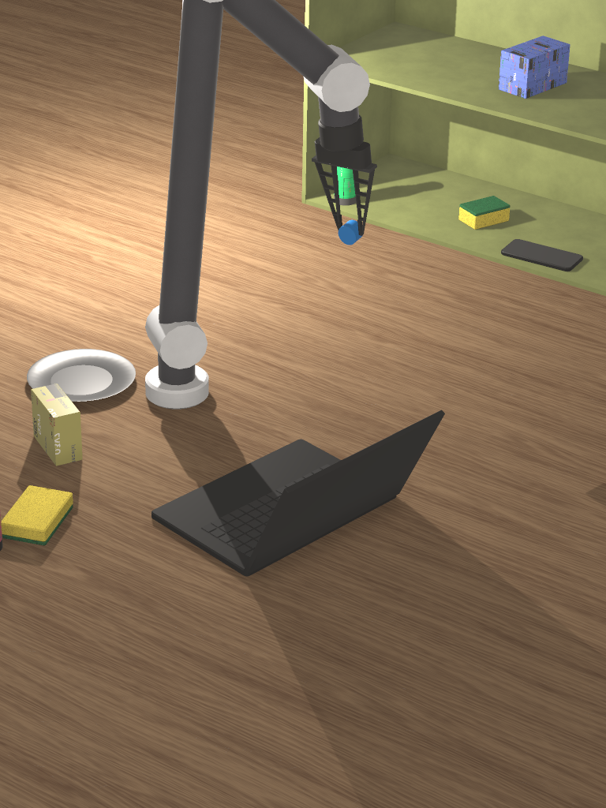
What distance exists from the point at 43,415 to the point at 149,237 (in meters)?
0.816

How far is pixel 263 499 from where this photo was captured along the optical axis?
2.919 metres

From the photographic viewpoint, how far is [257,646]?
2622 mm

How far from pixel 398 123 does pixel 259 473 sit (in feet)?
4.318

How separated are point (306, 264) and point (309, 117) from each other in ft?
1.121

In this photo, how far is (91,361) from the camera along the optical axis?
3296mm

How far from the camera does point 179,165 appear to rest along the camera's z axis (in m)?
2.995

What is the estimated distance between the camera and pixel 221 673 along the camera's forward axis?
2.570 m

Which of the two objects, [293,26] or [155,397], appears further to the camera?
[155,397]

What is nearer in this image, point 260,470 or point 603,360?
point 260,470

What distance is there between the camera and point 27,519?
2.835 meters

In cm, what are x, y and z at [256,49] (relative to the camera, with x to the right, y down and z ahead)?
(-11.2, -86.3, 469.3)

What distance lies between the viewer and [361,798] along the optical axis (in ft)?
7.747

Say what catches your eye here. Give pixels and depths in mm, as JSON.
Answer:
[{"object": "box", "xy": [57, 424], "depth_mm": 2980}, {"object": "plate", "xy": [83, 373], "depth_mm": 3266}]

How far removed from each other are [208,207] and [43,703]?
1.586 metres

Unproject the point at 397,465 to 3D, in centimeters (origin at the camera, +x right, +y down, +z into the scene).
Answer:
(13.9, 9.1, 284.3)

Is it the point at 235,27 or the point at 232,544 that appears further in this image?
the point at 235,27

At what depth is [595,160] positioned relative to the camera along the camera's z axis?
3.820 m
